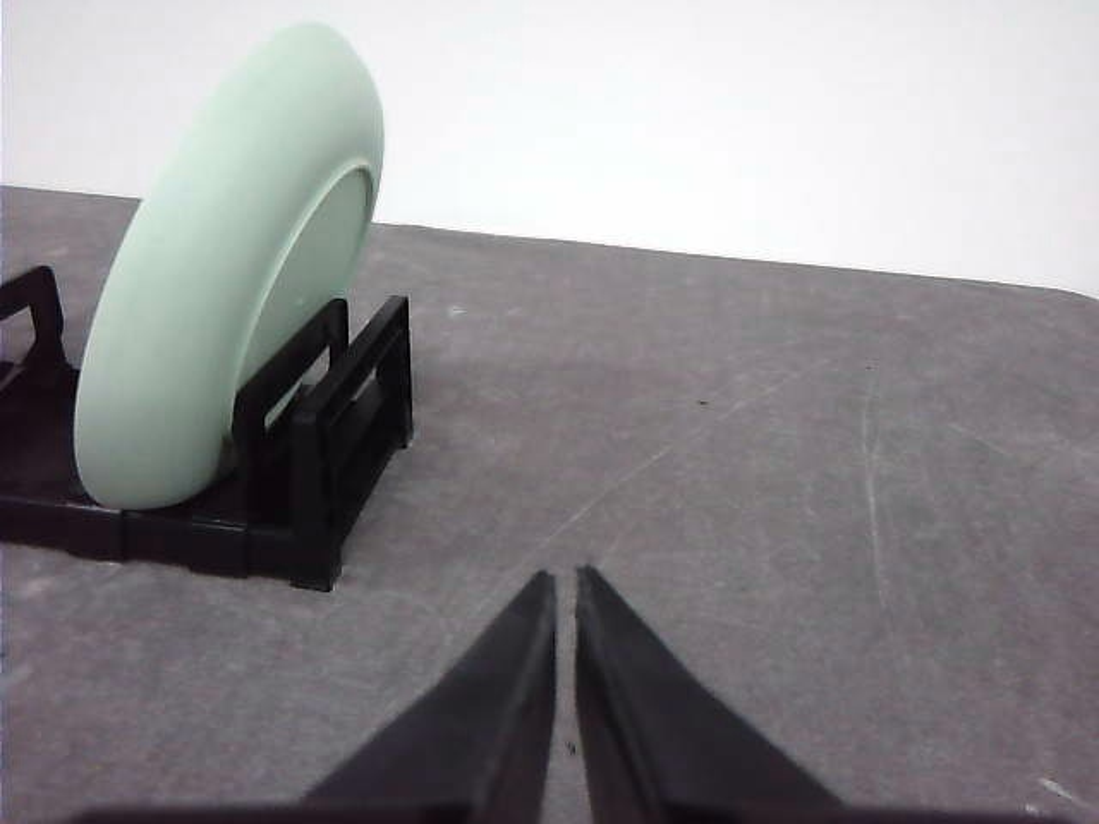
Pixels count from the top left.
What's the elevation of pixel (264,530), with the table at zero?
approximately 1.9 cm
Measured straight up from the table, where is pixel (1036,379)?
approximately 0.0 cm
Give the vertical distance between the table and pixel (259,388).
approximately 7.7 cm
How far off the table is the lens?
approximately 21.7 cm
